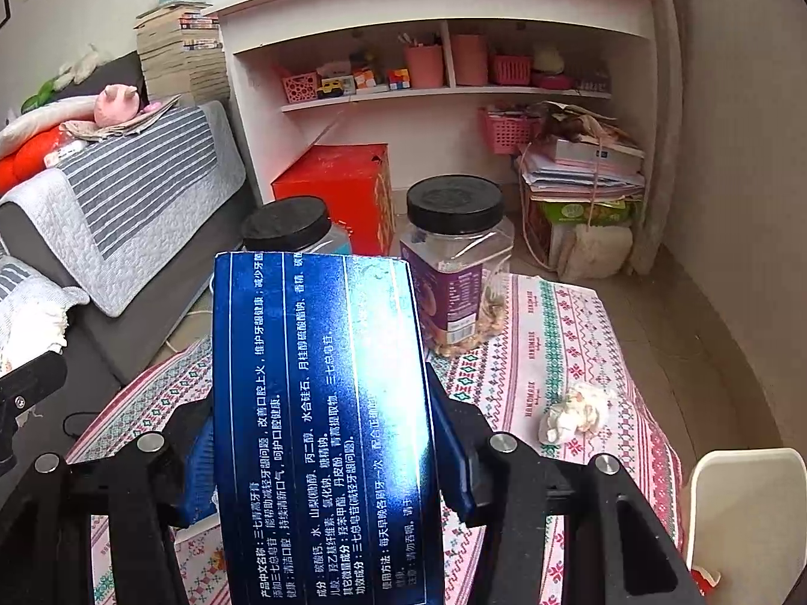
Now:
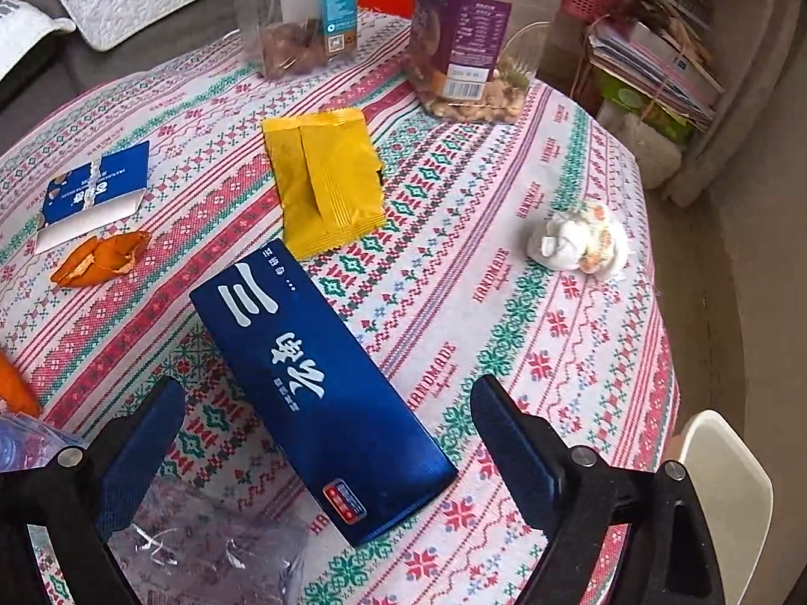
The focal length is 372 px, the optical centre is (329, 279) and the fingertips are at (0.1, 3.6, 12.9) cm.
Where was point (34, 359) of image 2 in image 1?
out of view
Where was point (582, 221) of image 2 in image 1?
[569, 409]
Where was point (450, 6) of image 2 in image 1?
[439, 283]
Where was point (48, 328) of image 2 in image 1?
[219, 598]
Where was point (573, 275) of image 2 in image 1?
[574, 437]
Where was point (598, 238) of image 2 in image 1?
[583, 413]
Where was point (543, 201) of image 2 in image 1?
[540, 395]
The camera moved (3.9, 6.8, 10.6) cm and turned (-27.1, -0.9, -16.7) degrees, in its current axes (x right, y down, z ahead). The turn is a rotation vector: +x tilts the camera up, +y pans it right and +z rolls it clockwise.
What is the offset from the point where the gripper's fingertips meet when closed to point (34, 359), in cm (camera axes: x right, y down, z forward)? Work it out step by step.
Same point in image 1: out of view, so can't triangulate
Depth ≈ 16.9 cm
Right of the camera ≈ -18.0 cm
Down from the camera ≈ 4.9 cm
Offset = (right, down, depth) − fingertips = (-18.0, 4.9, 16.9) − (0.1, 3.6, 12.9) = (-18.1, 1.3, 4.0) cm
Would closing now pinch that exact spot? no
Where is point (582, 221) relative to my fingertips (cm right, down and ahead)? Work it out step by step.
Same point in image 1: (569, 409)
Lens distortion: too large to triangulate
Depth ≈ 16.9 cm
Right of the camera ≈ 14.0 cm
Down from the camera ≈ -3.2 cm
Offset = (right, down, depth) − fingertips = (14.0, -3.2, 16.9) − (0.1, 3.6, 12.9) = (13.9, -6.8, 4.0) cm
Would closing now pinch that exact spot? no
